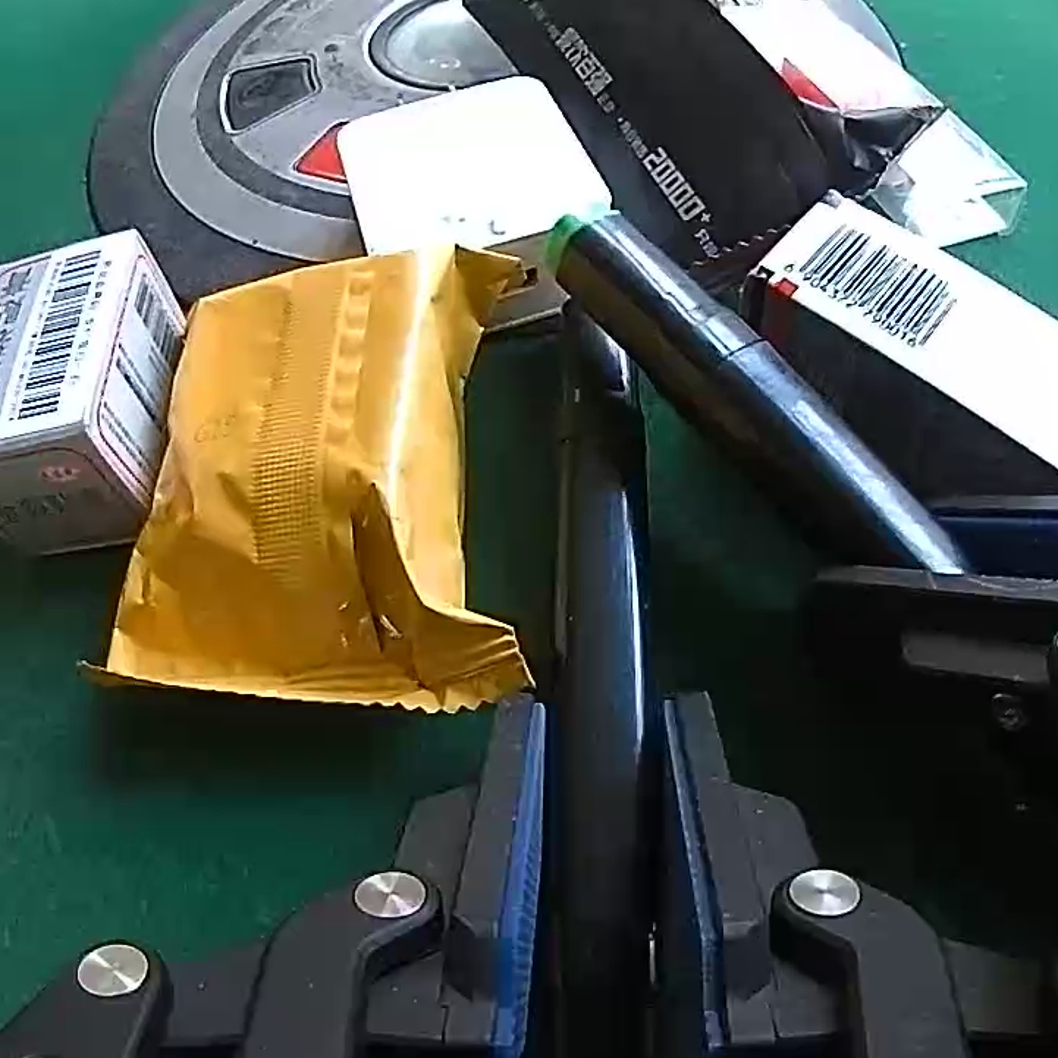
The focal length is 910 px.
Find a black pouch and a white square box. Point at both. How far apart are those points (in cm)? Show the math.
Black pouch: at (666, 97), depth ~ 16.6 cm
White square box: at (468, 178), depth ~ 16.0 cm
Difference in the image plane ~ 4.3 cm
Depth difference = 16.6 - 16.0 = 0.6 cm
Distance = sqrt(difference in the image plane**2 + depth difference**2) = sqrt(4.3**2 + 0.6**2) = 4.3 cm
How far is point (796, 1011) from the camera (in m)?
0.068
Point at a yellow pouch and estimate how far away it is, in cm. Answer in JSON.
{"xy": [314, 493], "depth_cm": 12.2}
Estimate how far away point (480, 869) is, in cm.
8.2
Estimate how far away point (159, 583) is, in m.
0.127
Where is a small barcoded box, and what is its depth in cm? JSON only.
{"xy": [57, 398], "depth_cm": 12.3}
